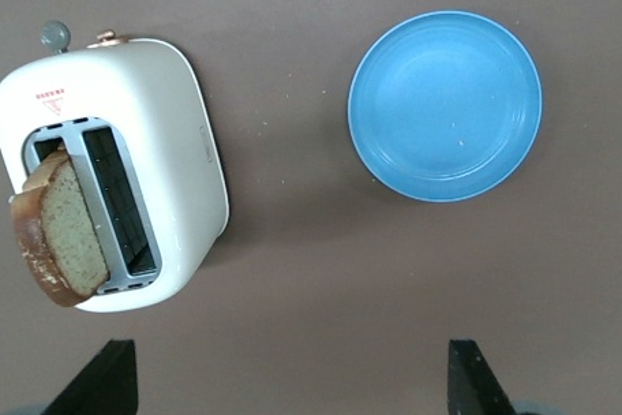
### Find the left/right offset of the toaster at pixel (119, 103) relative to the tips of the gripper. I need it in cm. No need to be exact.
15 centimetres left

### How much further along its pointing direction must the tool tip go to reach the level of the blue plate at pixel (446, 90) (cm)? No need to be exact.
~40 centimetres

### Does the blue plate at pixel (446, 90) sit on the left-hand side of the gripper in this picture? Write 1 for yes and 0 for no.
0

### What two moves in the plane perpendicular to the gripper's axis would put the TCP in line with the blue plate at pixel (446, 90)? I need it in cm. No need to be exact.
13 centimetres right; 9 centimetres up

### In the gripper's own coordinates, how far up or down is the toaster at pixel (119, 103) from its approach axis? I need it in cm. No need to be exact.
8 centimetres up

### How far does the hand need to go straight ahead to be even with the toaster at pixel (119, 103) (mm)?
~253 millimetres

